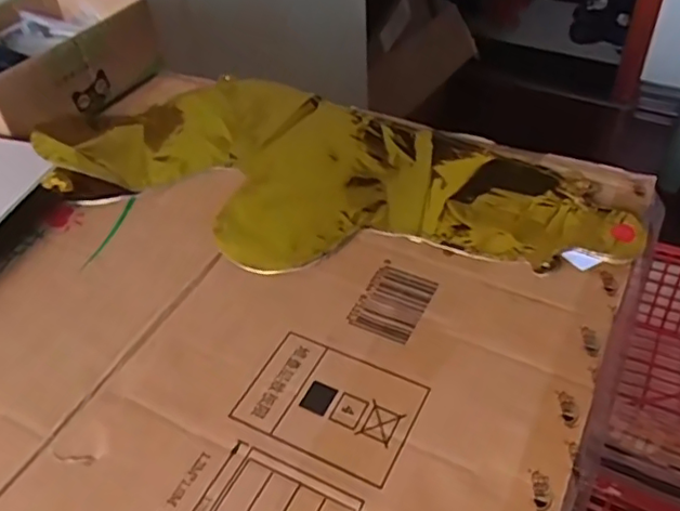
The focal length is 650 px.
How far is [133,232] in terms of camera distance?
46.8cm

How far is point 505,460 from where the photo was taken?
0.329 m

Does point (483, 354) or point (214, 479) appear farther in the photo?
point (483, 354)

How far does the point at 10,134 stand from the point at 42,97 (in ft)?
0.140

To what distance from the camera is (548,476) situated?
1.057 ft

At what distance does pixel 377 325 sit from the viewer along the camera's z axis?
39.5cm

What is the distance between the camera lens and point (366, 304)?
1.335 ft

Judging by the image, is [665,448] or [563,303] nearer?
[563,303]

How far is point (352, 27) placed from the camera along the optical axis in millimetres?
1421

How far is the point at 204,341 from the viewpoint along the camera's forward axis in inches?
15.23

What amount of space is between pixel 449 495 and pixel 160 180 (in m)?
0.322

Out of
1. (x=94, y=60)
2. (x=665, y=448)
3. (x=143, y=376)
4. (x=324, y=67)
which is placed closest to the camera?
(x=143, y=376)

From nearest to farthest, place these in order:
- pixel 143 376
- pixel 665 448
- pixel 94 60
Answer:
pixel 143 376
pixel 94 60
pixel 665 448

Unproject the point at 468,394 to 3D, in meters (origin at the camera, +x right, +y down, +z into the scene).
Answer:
(0.070, 0.076, 0.358)

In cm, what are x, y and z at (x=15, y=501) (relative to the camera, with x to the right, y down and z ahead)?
(-15.9, 12.1, 32.1)

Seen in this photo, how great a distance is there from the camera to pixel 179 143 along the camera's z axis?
54.0cm

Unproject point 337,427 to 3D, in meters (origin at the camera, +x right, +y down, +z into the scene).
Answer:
(-0.001, 0.090, 0.344)

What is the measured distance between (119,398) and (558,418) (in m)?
0.238

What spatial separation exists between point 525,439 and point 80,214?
13.84 inches

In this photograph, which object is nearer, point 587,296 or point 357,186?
point 587,296

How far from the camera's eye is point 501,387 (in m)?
0.362

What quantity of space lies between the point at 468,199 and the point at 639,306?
0.547m

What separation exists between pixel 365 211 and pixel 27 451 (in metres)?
0.256
